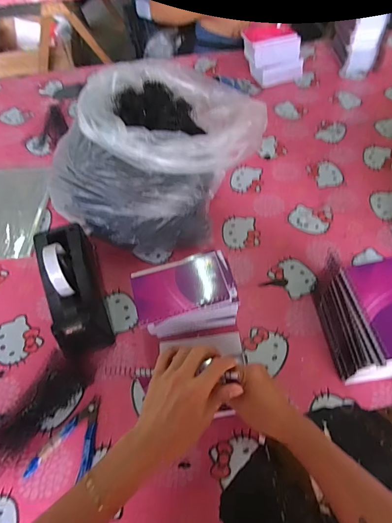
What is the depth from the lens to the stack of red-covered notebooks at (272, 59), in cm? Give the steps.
Edge pixels: (266, 23), (266, 87)
Real size across the line of sight ≈ 18.3 cm
Apparent size = 87 - 23 = 64 px
Focal length ≈ 340 px
Depth = focal length * real size / apparent size = 340 * 18.3 / 64 = 97.2 cm
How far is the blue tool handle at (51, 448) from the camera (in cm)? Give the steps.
Edge pixels: (78, 417), (22, 477)
Real size across the line of sight ≈ 11.2 cm
Apparent size = sqrt((78 - 22)^2 + (477 - 417)^2) = 82 px
Depth = focal length * real size / apparent size = 340 * 11.2 / 82 = 46.4 cm
